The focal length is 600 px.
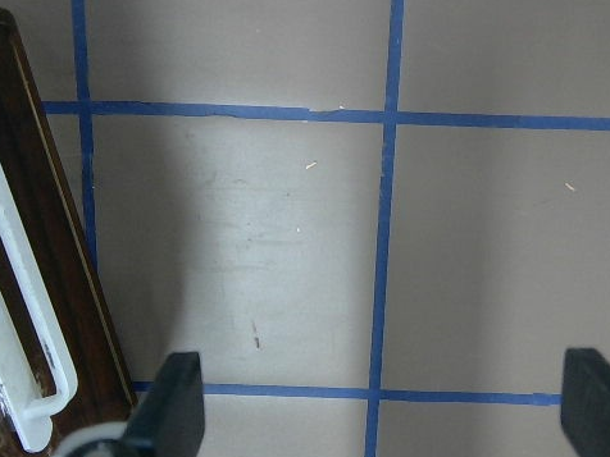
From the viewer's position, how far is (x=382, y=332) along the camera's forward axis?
49.8cm

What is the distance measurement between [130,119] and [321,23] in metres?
0.16

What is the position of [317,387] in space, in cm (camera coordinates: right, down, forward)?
(1.1, 13.5, 51.3)

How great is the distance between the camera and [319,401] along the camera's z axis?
1.693 feet

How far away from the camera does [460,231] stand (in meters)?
0.47

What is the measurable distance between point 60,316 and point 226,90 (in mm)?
204

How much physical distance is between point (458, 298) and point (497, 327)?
42 mm

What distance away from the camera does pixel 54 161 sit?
1.540ft

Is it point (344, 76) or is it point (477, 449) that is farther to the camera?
point (477, 449)

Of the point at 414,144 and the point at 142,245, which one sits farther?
the point at 142,245

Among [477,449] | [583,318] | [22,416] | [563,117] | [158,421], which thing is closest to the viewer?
[158,421]

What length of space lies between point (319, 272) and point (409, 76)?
170 millimetres

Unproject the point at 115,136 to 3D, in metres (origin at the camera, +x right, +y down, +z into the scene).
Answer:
(-0.146, -0.072, 0.472)

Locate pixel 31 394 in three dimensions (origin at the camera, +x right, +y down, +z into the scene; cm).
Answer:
(-15.7, 9.6, 35.6)

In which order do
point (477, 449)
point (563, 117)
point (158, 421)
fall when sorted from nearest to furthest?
1. point (158, 421)
2. point (563, 117)
3. point (477, 449)

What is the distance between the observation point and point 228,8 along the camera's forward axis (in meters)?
0.45

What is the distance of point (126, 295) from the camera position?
502mm

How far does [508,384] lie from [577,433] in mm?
396

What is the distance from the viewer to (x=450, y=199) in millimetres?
469

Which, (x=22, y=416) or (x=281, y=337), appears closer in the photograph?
(x=22, y=416)

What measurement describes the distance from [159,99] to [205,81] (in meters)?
0.04

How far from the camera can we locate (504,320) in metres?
0.49

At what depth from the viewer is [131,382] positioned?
20.34 inches
